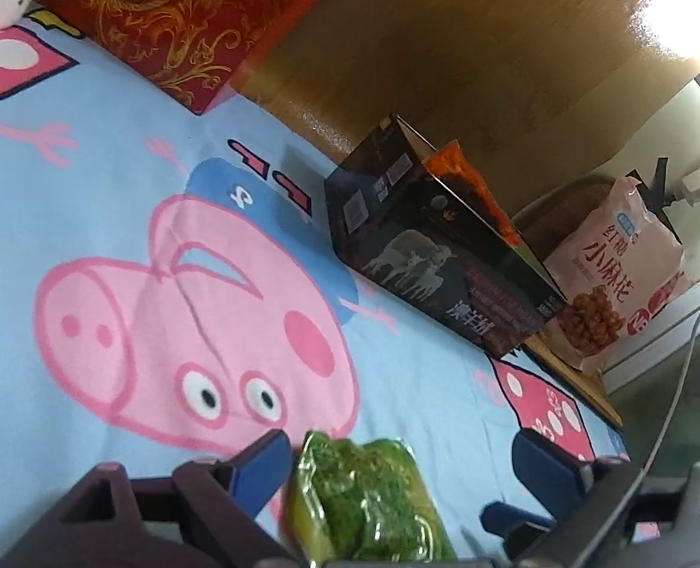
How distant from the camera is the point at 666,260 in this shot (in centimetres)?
49.9

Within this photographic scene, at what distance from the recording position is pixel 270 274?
9.38 inches

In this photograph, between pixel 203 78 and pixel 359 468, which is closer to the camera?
pixel 359 468

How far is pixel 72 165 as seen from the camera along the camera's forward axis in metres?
0.179

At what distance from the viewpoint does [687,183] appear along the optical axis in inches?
19.22

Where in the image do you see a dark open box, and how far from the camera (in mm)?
(433, 257), 312 mm

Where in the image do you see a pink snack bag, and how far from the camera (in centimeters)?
[618,275], 50.0 centimeters

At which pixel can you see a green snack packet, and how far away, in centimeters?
[367,502], 14.5 centimeters

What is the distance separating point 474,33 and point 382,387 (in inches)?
13.90

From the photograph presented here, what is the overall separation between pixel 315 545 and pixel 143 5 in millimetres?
341

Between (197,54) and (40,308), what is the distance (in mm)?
224

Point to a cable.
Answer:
(695,330)

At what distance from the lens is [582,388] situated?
52.0 centimetres

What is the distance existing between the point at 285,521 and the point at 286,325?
102 millimetres

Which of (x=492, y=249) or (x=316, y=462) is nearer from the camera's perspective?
(x=316, y=462)

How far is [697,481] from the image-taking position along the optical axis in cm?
6.6

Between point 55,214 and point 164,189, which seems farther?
point 164,189

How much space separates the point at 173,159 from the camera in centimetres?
24.0

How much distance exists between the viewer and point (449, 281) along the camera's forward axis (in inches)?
12.91

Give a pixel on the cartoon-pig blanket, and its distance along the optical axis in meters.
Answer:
[98, 191], 0.182 meters

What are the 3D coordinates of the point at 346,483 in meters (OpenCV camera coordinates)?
(-0.003, 0.071, 0.149)

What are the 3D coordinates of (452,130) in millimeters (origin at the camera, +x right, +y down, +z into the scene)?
(107, -171, 459)
